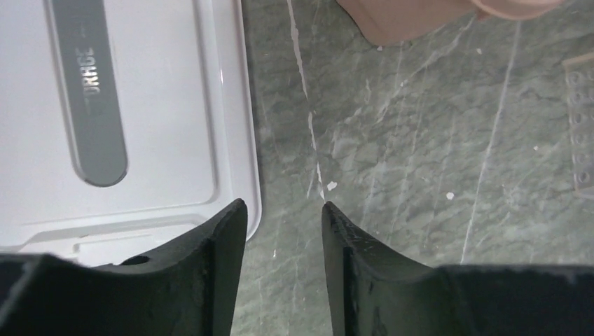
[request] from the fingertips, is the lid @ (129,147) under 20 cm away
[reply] yep
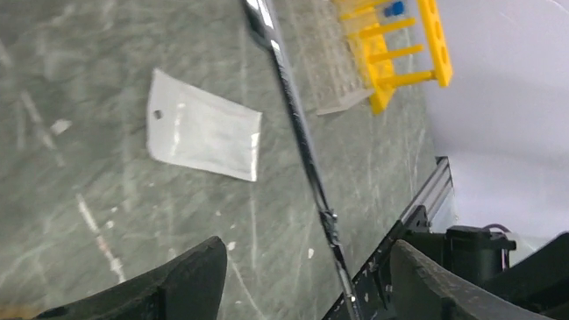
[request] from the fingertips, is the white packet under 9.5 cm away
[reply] nope
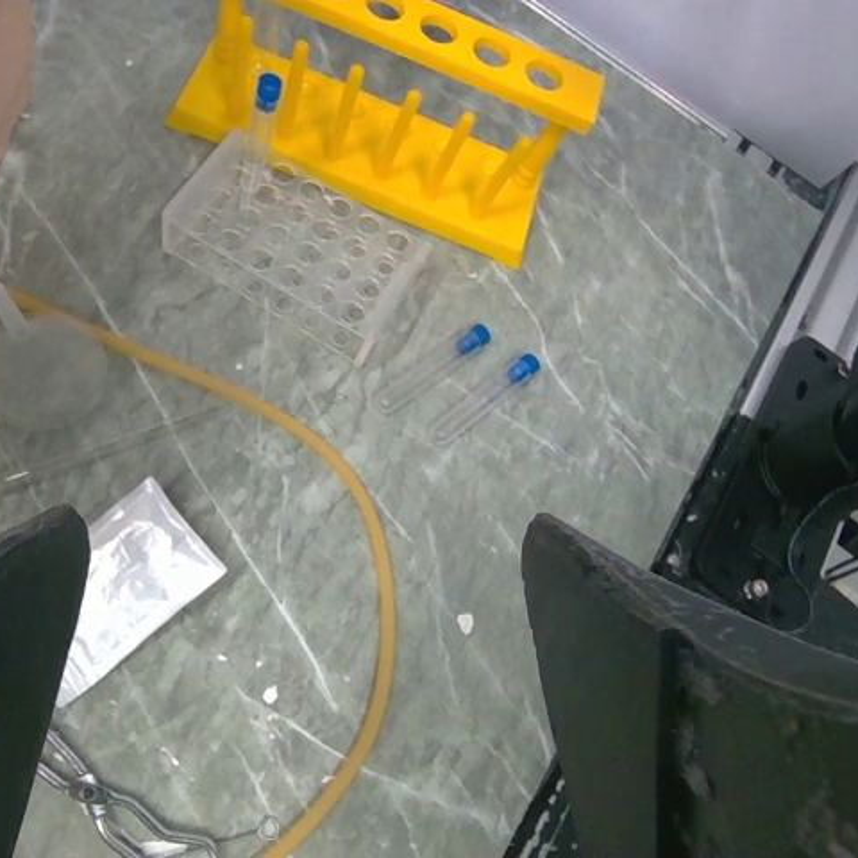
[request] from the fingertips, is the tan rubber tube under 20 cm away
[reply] nope
